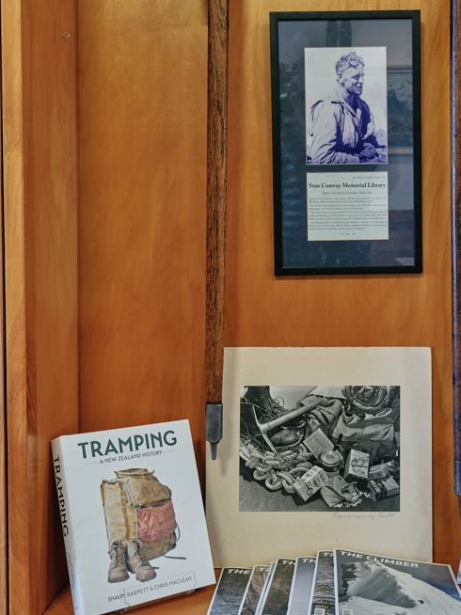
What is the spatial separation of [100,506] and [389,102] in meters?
0.86

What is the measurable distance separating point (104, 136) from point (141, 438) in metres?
0.56

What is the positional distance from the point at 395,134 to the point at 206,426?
0.63m

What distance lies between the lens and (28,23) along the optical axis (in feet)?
4.40

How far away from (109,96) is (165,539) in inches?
31.3

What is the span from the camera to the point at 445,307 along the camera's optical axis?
1535mm

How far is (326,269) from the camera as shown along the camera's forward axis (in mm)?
1545

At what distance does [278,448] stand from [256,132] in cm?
59

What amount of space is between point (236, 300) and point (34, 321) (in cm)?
38

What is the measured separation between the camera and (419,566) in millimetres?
1460

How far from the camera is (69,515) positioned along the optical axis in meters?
1.39

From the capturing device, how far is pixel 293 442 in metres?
1.56

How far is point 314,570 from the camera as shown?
1.45 m

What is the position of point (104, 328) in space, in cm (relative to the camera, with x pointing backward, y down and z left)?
(-160, 4, 23)

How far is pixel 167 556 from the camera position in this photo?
1.42m

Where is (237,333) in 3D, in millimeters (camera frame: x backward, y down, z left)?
(-1578, 47, -17)

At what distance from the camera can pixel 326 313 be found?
61.5 inches

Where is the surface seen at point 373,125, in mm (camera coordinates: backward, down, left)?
(-1518, -336, -266)
